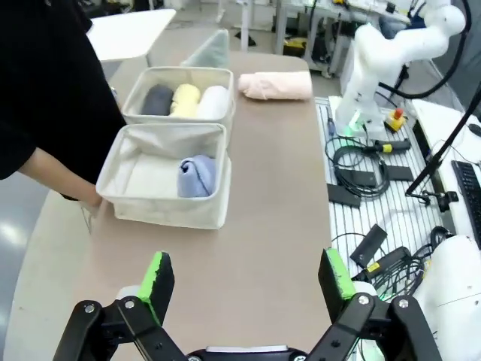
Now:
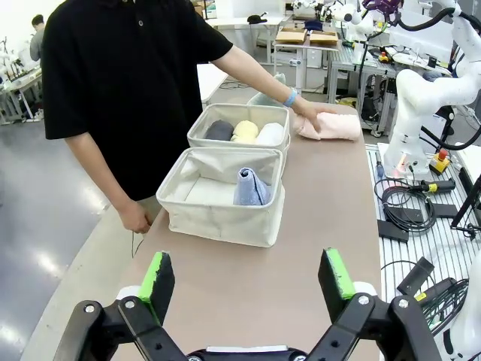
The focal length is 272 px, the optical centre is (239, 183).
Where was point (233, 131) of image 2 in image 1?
[172, 97]
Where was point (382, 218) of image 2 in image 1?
[333, 182]
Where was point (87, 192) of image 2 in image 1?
hidden
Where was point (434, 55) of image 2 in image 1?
[392, 2]
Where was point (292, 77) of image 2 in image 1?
[239, 15]
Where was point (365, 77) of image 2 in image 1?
[317, 18]
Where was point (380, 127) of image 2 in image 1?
[331, 69]
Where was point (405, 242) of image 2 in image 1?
[357, 207]
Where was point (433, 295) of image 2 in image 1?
[386, 265]
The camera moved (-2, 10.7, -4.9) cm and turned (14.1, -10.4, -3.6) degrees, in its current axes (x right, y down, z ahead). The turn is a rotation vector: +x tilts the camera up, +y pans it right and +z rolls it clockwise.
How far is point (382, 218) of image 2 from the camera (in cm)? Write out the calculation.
In image 1: (333, 182)
Lens distortion: too large to triangulate
Depth ≈ 83.8 cm
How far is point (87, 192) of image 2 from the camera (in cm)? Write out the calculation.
In image 1: hidden, so can't triangulate
Depth ≈ 220.3 cm
